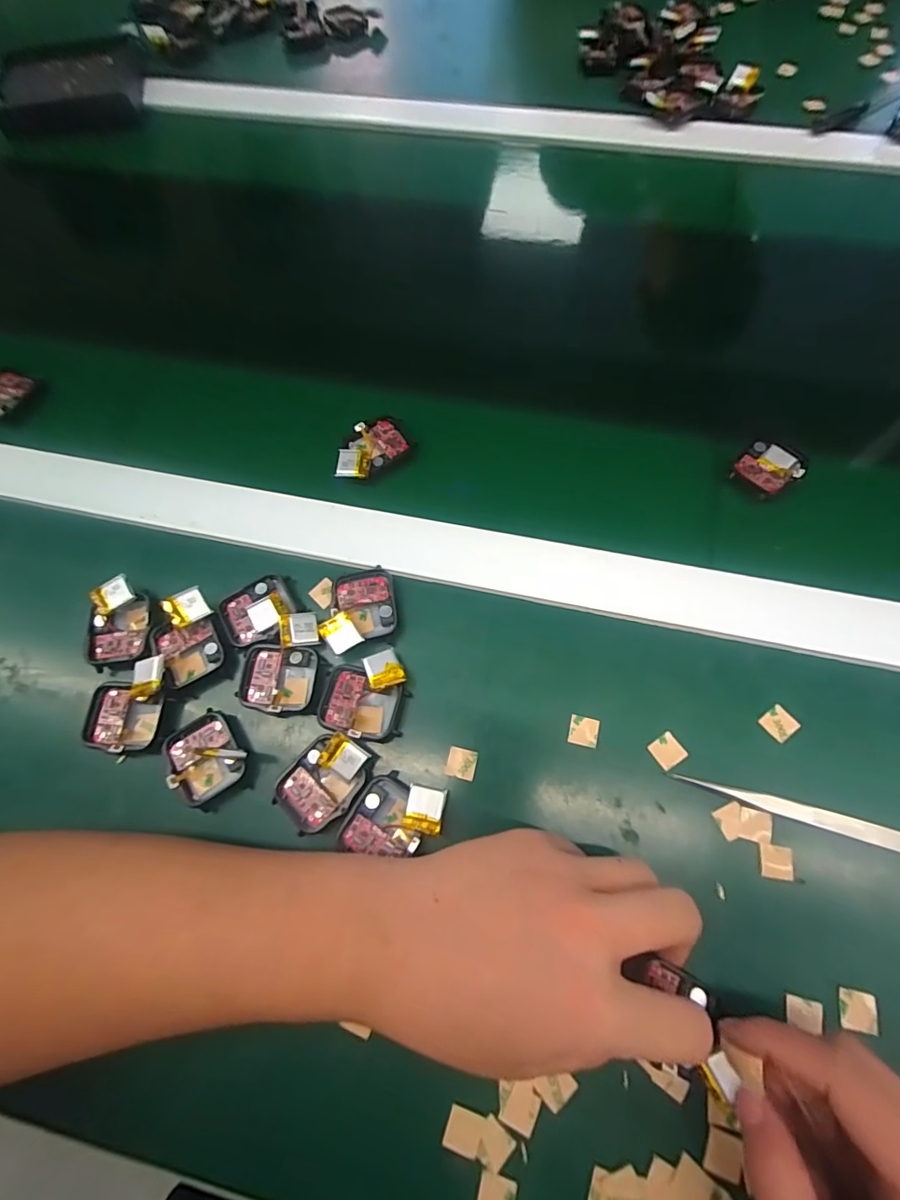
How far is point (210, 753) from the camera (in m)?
0.270
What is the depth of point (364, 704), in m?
0.271
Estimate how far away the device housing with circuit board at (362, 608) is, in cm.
29.9
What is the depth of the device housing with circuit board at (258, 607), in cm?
29.8
